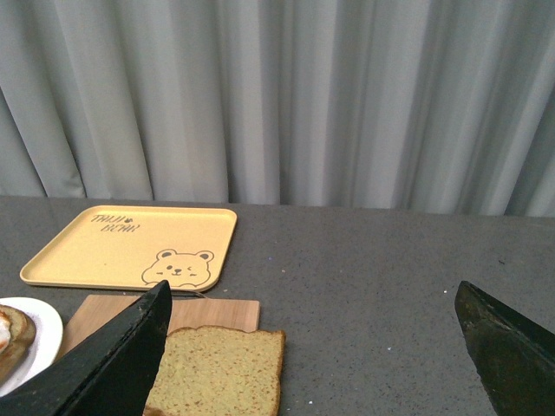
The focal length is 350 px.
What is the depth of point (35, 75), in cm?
62.4
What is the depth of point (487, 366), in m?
0.086
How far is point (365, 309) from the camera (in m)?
0.476
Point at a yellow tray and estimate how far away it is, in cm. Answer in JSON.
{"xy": [132, 247], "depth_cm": 60.0}
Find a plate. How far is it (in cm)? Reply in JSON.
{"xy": [41, 354], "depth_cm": 39.3}
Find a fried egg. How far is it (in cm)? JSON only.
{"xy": [4, 321], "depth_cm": 40.1}
